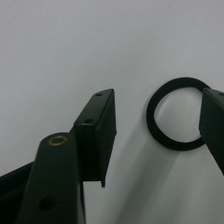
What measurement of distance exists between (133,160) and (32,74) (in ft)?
0.31

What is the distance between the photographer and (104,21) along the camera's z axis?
16.0cm

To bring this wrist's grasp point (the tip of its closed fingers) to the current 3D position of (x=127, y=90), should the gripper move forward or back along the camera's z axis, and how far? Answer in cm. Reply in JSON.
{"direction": "forward", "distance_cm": 3.1}

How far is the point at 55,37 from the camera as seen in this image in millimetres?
161

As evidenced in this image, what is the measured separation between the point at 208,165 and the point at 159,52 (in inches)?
3.36

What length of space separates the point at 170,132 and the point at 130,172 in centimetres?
3.5

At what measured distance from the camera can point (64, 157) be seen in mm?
68

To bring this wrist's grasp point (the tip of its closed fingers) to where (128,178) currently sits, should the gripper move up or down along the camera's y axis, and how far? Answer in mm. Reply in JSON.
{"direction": "down", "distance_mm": 38}

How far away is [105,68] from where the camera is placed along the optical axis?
0.15 m

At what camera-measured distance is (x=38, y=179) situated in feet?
0.20

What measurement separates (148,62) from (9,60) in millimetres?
101

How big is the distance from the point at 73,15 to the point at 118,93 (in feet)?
0.25

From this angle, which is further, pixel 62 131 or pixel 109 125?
pixel 62 131

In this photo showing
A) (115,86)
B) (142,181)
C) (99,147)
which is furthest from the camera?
(115,86)

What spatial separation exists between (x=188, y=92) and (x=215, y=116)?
0.05 meters

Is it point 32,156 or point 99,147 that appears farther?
point 32,156

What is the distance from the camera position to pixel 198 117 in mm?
126

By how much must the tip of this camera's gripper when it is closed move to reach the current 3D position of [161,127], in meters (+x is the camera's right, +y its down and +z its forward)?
(0.005, 0.008, 0.019)

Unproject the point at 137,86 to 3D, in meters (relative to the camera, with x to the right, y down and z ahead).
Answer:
(0.018, -0.018, 0.139)

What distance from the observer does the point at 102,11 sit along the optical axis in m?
0.16

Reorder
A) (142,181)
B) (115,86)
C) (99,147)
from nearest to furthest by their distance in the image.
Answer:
(99,147) → (142,181) → (115,86)

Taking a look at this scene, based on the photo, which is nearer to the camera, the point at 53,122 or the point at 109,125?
the point at 109,125

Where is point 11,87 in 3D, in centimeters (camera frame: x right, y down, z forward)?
(-6.8, -1.7, 15.2)

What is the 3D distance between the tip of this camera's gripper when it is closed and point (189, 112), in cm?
3.1

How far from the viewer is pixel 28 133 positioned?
14.0 centimetres

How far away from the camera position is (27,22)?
16.8cm

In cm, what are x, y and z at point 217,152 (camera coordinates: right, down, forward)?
(4.6, 1.8, 8.2)
